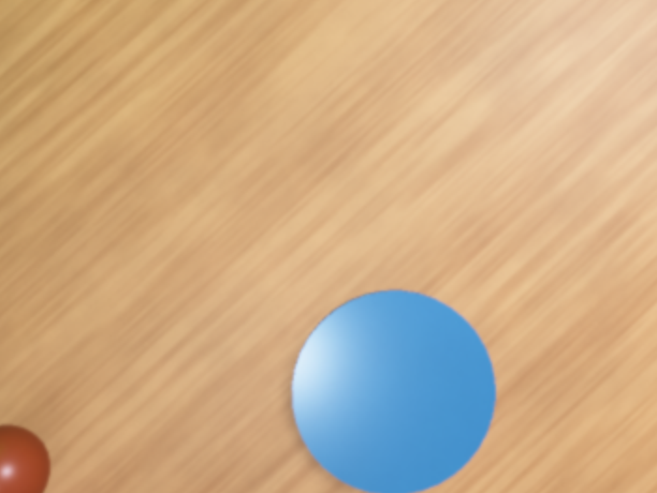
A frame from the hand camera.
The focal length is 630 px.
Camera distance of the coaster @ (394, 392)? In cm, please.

roughly 31.4 centimeters

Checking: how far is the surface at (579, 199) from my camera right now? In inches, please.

roughly 12.5 inches

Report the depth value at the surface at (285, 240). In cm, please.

roughly 31.2 centimeters

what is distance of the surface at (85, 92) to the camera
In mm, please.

roughly 305 millimeters

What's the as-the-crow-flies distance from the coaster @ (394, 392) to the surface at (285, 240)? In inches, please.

roughly 3.6 inches

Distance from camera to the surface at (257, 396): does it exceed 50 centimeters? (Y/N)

N

